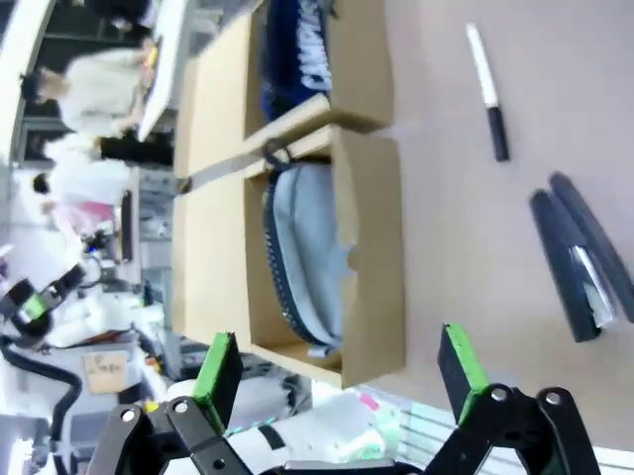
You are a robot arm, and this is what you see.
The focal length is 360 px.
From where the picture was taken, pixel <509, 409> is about 9 cm away.
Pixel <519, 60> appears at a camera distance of 25 cm.
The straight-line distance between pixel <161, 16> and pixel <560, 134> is 206 cm.
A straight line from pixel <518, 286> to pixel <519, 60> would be 19 cm long.
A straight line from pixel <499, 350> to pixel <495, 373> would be 2 cm long.
